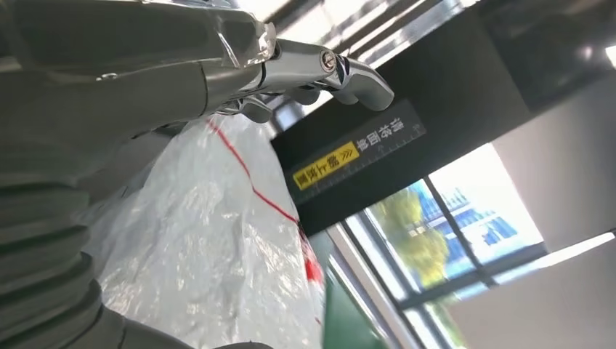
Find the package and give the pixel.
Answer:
(211, 217)

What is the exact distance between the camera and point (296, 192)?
1.048ft
